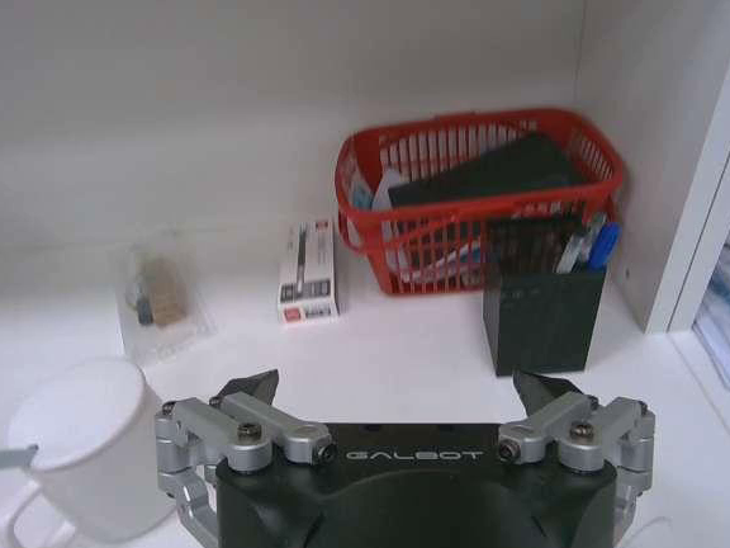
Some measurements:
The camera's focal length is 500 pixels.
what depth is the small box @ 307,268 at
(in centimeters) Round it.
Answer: ~52cm.
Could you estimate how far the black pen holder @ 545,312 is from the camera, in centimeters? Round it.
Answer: ~36cm.
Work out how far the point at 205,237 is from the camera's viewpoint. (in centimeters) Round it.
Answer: ~63cm.
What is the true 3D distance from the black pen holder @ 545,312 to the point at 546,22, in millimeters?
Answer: ~307mm.
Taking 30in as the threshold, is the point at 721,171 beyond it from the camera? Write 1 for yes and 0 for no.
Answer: 0
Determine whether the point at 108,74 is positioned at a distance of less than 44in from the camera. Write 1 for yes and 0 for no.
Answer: 1
